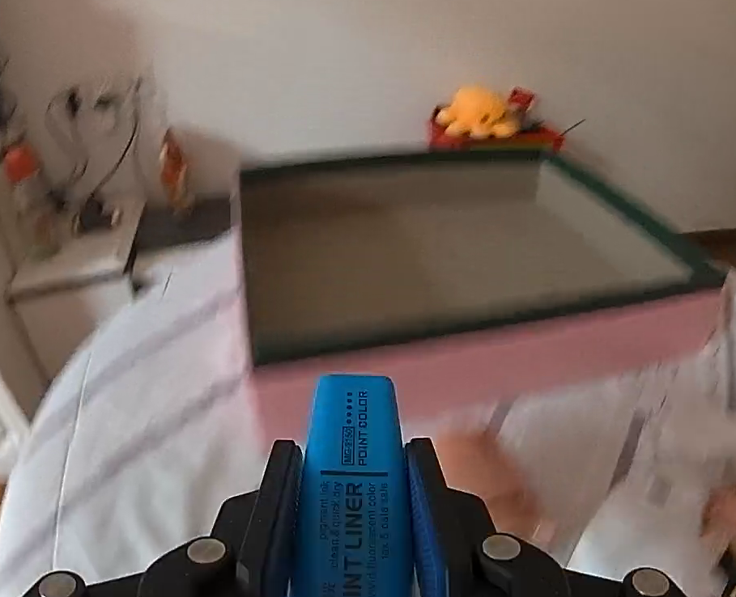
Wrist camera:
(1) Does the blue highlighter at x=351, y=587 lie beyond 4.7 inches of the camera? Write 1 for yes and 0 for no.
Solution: 0
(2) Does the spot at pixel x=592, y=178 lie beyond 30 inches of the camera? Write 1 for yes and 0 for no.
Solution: 0
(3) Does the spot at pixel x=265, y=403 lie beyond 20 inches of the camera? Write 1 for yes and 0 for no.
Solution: 0
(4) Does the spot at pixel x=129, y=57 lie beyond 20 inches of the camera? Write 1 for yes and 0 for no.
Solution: 1
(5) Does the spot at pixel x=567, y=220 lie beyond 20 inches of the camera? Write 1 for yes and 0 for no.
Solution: 0
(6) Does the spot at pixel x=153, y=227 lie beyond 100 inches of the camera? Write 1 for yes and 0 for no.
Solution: 0
